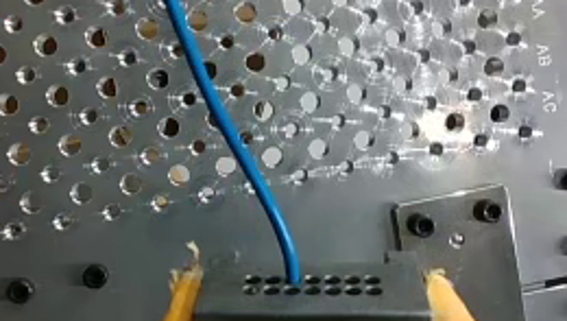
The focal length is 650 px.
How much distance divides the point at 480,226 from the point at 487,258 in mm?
15

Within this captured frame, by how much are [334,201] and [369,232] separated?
0.021 m

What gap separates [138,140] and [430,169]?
12.5 cm

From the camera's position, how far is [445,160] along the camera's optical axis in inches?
11.19

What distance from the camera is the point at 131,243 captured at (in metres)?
0.275

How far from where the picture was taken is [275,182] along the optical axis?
0.279m

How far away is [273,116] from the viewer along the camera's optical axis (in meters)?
0.277

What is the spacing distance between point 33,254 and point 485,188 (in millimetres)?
192

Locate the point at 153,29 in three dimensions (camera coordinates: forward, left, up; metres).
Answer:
(0.272, 0.052, 0.053)

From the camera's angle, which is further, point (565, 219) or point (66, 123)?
point (565, 219)

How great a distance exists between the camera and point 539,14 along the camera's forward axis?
28.3 cm

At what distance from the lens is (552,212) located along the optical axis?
29.0 cm

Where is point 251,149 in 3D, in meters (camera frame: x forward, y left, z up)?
(0.276, 0.013, 0.005)

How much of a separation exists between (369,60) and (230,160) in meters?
0.072

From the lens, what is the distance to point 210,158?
27.5 centimetres

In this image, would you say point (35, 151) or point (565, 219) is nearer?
point (35, 151)

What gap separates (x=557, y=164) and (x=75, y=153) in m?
0.207

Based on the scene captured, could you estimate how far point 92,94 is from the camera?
0.270 meters

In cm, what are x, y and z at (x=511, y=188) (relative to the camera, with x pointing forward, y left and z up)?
(28.8, -10.1, -1.3)

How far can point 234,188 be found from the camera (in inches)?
10.92

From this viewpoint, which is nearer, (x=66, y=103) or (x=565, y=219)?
(x=66, y=103)
